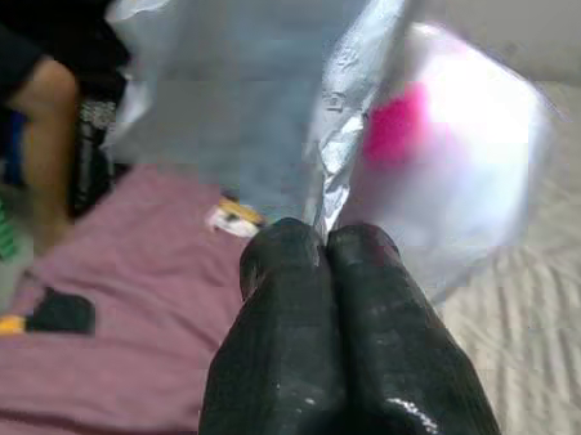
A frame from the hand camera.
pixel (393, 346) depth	6.3 cm
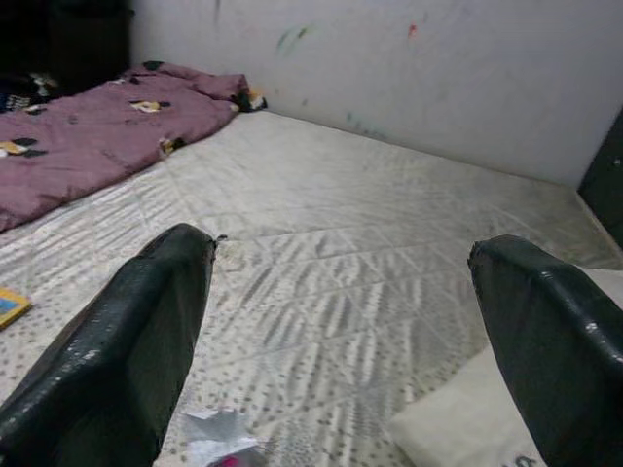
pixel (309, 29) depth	139.6 cm
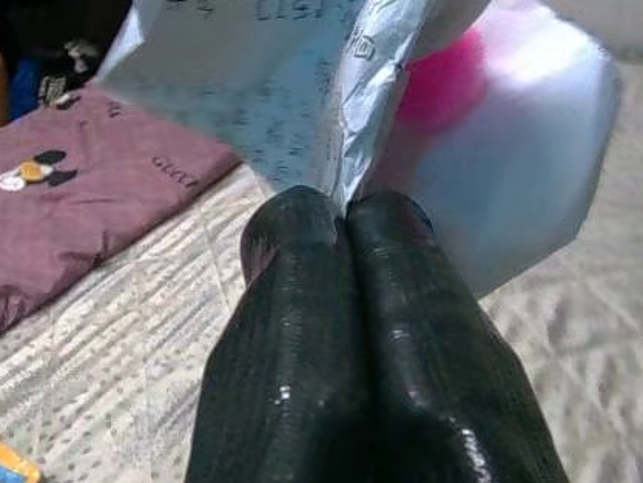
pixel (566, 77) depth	11.3 cm
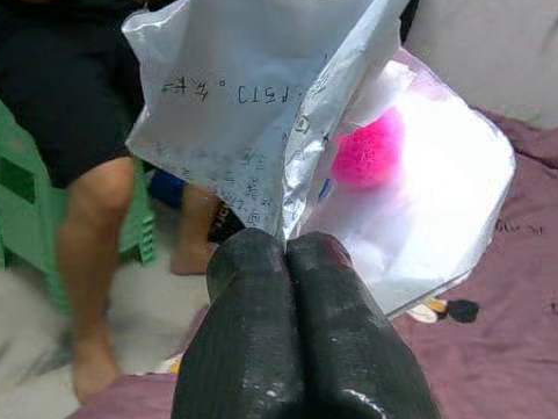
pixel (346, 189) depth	13.9 cm
